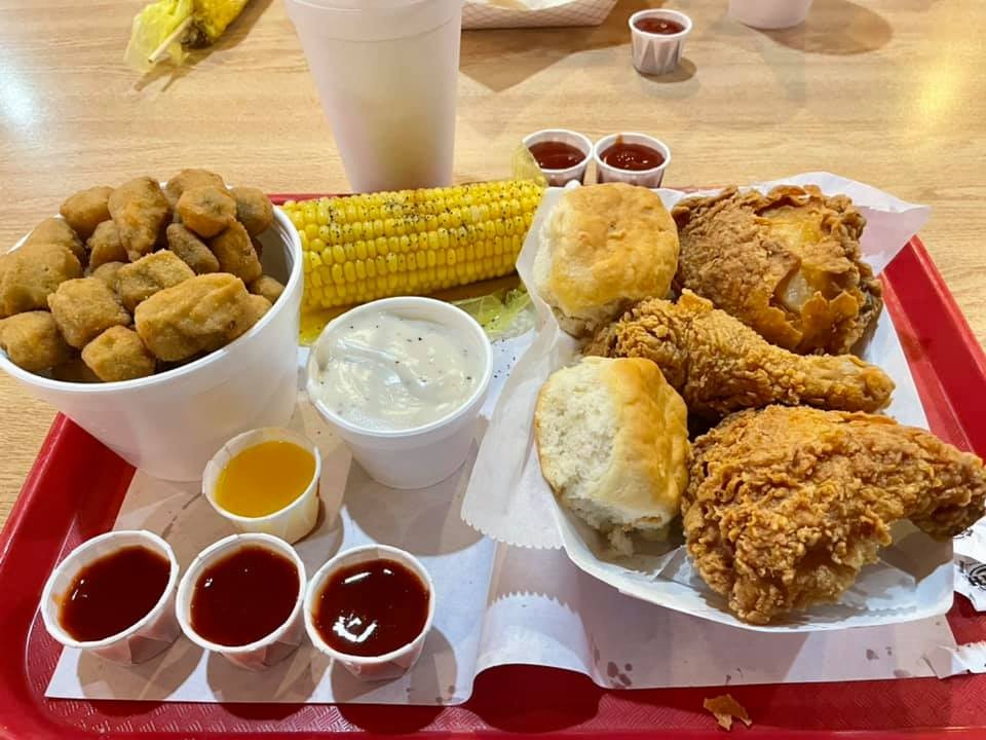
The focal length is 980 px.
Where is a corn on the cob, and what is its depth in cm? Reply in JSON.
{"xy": [411, 239], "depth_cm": 52.7}
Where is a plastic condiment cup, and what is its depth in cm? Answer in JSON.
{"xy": [416, 442], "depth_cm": 42.0}
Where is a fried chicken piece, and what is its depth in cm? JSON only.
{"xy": [734, 362], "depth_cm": 40.4}
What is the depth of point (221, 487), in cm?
42.9
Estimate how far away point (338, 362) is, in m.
0.450
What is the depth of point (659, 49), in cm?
73.0
